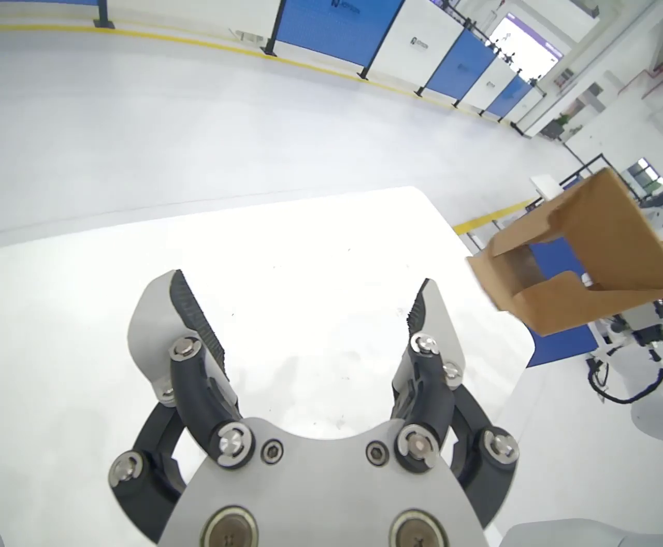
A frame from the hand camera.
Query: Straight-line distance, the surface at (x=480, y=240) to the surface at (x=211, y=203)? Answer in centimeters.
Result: My estimate is 235.5 cm.
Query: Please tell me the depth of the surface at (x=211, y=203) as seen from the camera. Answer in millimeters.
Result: I'd estimate 1289 mm.
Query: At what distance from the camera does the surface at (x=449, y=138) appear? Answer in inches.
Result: It's 133.3 in away.
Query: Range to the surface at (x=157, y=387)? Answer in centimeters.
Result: The camera is 7.8 cm from the surface at (x=157, y=387).
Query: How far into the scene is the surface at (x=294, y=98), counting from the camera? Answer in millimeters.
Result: It's 2161 mm away.
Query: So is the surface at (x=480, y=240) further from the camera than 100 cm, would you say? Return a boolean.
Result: True
